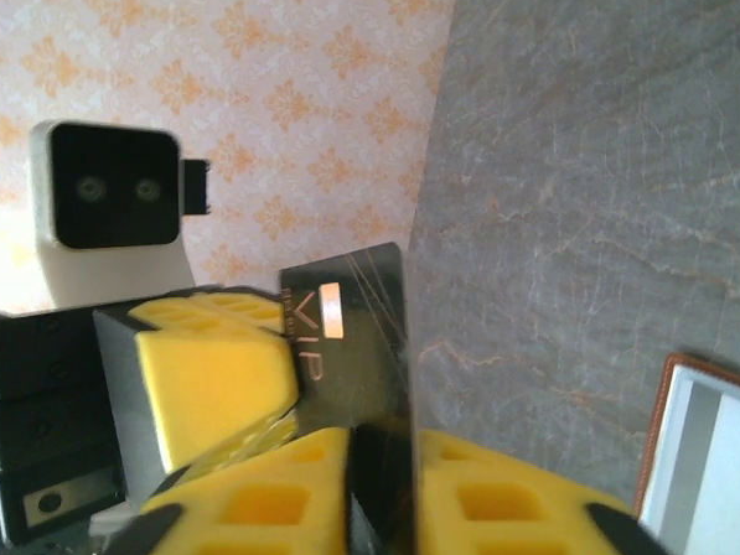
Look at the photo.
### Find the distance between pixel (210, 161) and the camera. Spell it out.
Twenty-three inches.

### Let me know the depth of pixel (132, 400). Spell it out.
Five inches.

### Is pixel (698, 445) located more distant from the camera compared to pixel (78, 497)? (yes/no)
Yes.

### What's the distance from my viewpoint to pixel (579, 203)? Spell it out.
Twelve inches.

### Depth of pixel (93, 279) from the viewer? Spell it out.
Seven inches.

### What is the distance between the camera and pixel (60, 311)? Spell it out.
Six inches.

